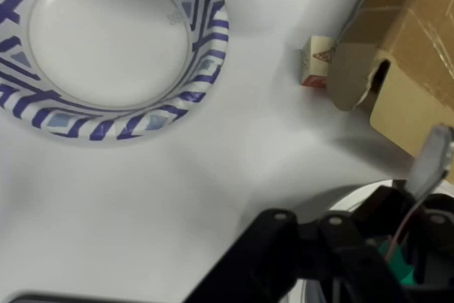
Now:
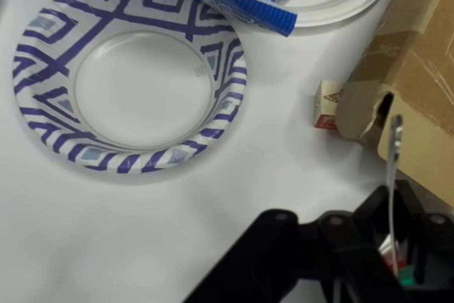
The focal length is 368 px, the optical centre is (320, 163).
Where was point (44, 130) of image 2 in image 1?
[0, 93]
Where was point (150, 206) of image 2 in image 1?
[128, 171]
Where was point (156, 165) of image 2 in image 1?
[133, 132]
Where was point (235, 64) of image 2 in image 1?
[215, 16]
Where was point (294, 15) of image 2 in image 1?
out of view
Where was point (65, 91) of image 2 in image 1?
[18, 42]
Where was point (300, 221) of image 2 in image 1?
[286, 185]
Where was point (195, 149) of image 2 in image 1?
[174, 115]
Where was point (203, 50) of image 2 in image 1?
out of view
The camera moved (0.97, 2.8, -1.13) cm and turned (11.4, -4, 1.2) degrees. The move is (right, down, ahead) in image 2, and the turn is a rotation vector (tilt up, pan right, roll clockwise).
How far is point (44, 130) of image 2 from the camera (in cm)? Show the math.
Match in image 1: (0, 93)
Lens distortion: small
With the camera's turn undone = (0, 93) rotated by (-11.4, 4, -1.2) degrees = (46, 175)
Disparity in y = 175 - 130 = 45 px
Pixels from centre = 175 - 163 = 12 px
Depth = (focal length · move down - pixels from centre · move ahead) / disparity = (368 · 2.8 - 12 · (-1.13)) / 45 = (1030.4 - (-13.56)) / 45 = 1043.96 / 45 = 23.2 cm
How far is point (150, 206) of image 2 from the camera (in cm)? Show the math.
Match in image 1: (128, 171)
Lens distortion: small
With the camera's turn undone = (128, 171) rotated by (-11.4, 4, -1.2) degrees = (156, 248)
Disparity in y = 248 - 206 = 42 px
Pixels from centre = 248 - 163 = 85 px
Depth = (focal length · move down - pixels from centre · move ahead) / disparity = (368 · 2.8 - 85 · (-1.13)) / 42 = (1030.4 - (-96.05)) / 42 = 1126.45 / 42 = 26.8 cm
